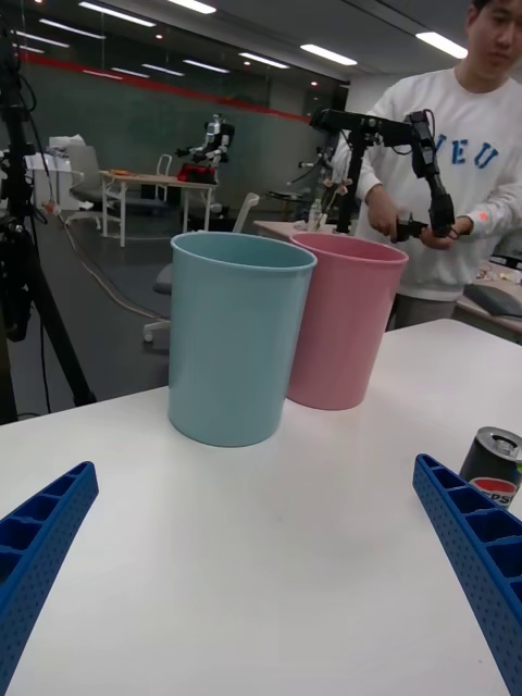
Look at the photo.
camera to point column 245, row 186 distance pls 5399 mm
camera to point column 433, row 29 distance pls 4190 mm
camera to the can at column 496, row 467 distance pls 367 mm
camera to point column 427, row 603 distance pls 341 mm
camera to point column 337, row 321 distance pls 502 mm
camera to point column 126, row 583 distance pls 308 mm
